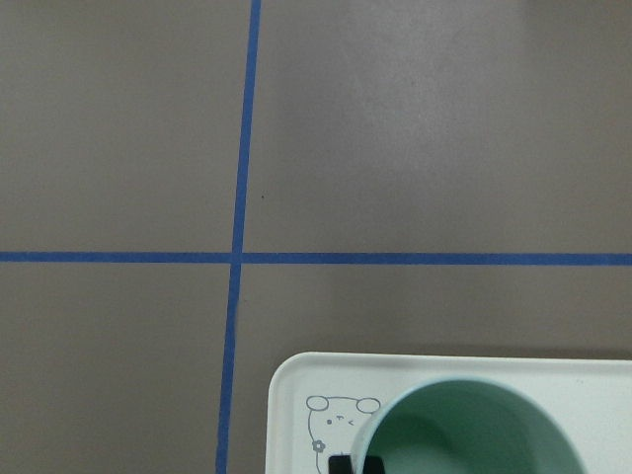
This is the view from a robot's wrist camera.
Q1. Roughly how far is point (606, 227) from point (344, 281) in the actual scene?
A1. 0.220 m

Q2. What's the depth to point (133, 87)?
A2. 0.461 m

Q3. Check which of point (67, 152) and point (344, 281) is farther from the camera.
A3. Point (67, 152)

Q4. Could you estimate how far point (571, 213) is from the camera?
A4. 0.379 m

